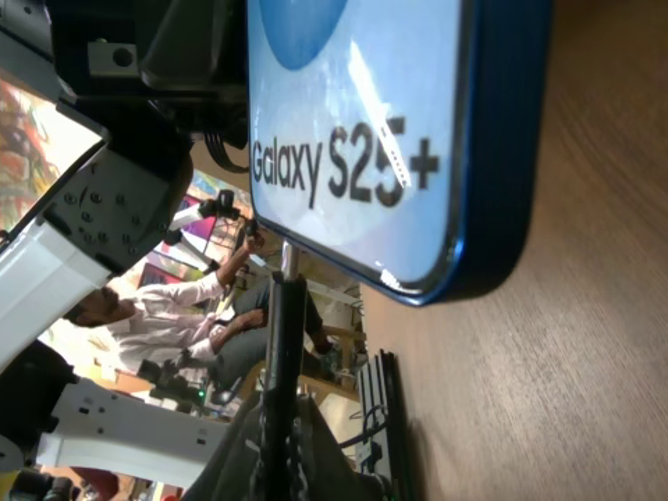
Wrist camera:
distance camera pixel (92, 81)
Maybe 13.6cm.

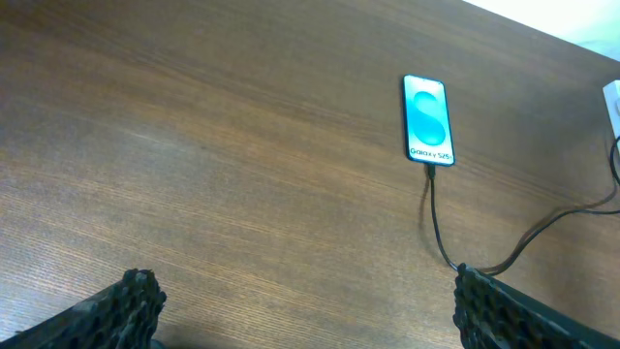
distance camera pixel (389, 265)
Maybe 39.2cm.

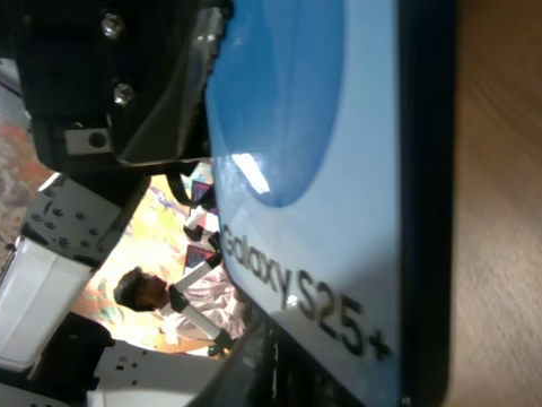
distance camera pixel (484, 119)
Maybe 40.7cm.

